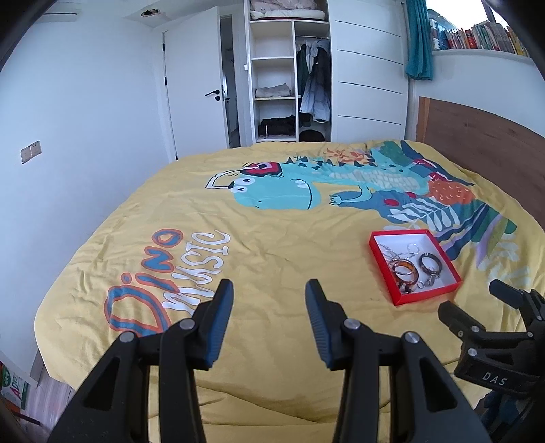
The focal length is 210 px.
Could you tell me how far apart point column 162, row 271 and point column 107, row 322 really are, in centimeters? Just the number.
19.4

Calculate the distance from point column 185, row 346 to point column 284, row 311. I need it in centimeters. Just the number.
32.8

How much distance separates the camera from point column 107, row 322, in centimeters? Just the number.
32.3

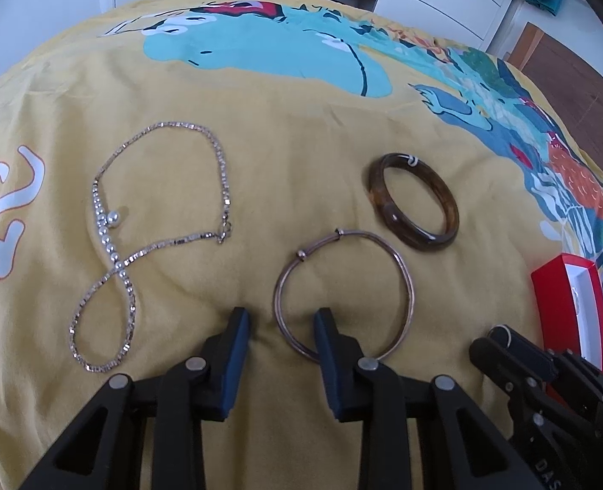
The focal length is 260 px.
Could you tell me how far apart the bed seen at column 286, row 165 and point column 378, row 135 really are, in centimeters? Just the number.
8.8

Calculate the distance from point column 148, row 383 to point column 347, row 448. I need it in centimeters. Just the number.
8.1

How much distance separates the camera from point column 101, row 382, in centimeters? Just the number.
6.8

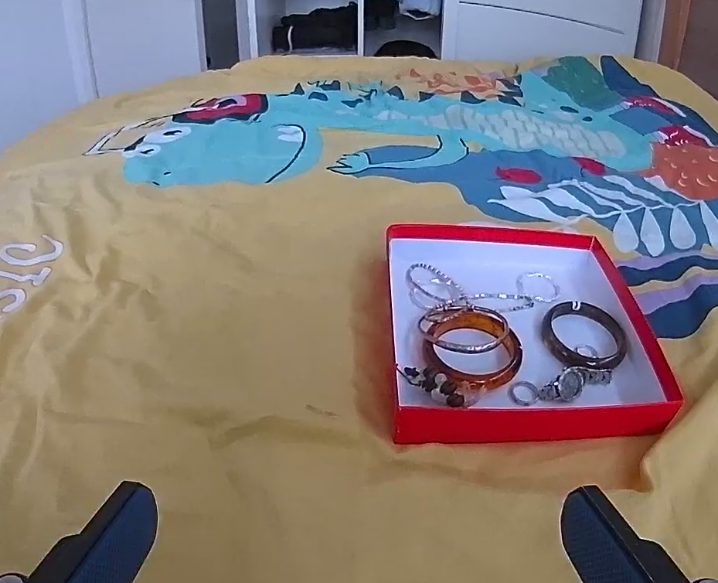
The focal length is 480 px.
Could you tell me how far apart the wristwatch seen at column 569, row 383 and the red box seen at column 535, row 422 really are, in centimeters? Just the number.
6.7

Calculate the distance from point column 415, row 357 to point column 345, row 461. I need it in centimeters. Just the number.
10.4

How much distance separates the camera from the red box seen at column 535, row 422, in centimeters? Just the number.
27.3

